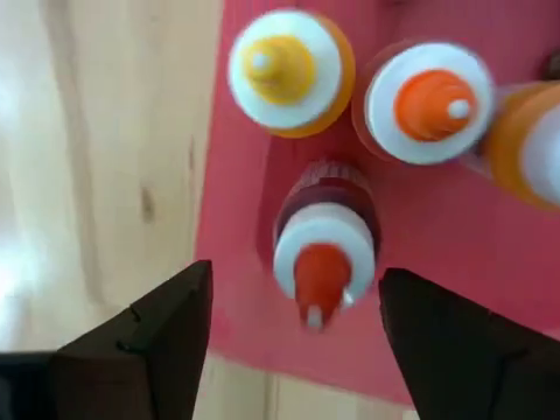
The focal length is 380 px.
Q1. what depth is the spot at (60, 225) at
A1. ~24.9 centimetres

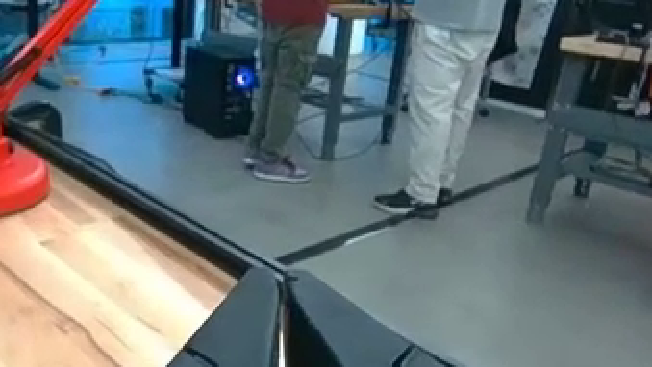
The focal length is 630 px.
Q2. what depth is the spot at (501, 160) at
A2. ~348.8 centimetres

